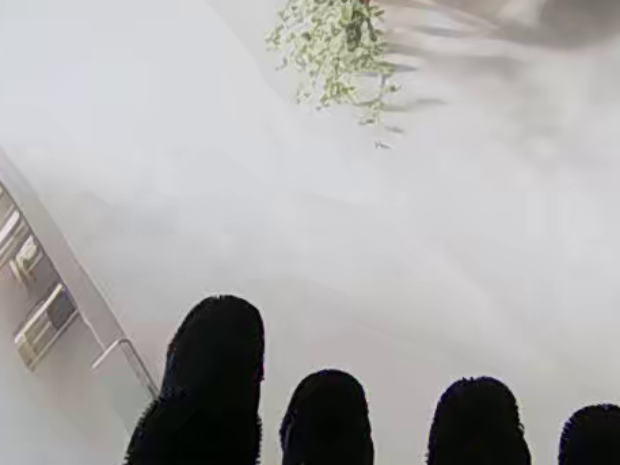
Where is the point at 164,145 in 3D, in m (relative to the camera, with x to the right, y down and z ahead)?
(-0.168, -0.100, 0.854)

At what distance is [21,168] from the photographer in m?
0.95

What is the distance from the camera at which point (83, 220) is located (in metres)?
0.89

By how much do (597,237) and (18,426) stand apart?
0.67 meters

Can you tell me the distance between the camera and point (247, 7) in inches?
32.77

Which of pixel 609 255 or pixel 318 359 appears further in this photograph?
pixel 318 359

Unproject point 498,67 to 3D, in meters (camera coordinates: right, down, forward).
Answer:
(0.170, -0.149, 0.686)

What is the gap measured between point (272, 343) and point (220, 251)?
0.391ft

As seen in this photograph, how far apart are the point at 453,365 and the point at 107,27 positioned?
1.960 ft

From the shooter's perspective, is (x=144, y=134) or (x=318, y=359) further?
(x=144, y=134)

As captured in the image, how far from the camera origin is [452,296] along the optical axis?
675mm

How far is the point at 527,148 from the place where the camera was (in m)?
0.67

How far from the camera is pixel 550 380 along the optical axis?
2.033 feet

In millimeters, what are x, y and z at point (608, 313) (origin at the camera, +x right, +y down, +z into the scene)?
(241, 66, 611)

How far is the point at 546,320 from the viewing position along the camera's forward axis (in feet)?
2.08

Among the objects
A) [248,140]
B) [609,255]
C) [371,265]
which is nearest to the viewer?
[609,255]

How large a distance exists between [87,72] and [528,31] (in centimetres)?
54.1

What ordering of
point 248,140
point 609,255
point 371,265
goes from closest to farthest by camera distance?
point 609,255
point 371,265
point 248,140

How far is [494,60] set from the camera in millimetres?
688

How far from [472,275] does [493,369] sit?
0.09m

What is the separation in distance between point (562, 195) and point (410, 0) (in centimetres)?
24.4

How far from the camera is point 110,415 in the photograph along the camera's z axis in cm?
80.1
